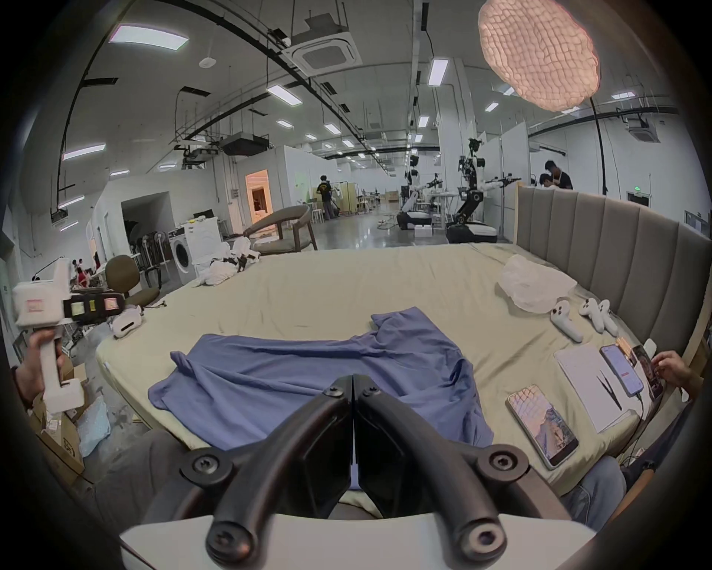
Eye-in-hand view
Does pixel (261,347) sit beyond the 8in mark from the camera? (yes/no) Yes.
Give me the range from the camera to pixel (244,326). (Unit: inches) Around 21.5in.
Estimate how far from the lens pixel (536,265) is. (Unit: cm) Around 54.0cm.
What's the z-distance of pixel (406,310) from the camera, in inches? Around 20.3in.
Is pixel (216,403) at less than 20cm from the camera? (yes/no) No.
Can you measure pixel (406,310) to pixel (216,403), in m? Around 0.463m.
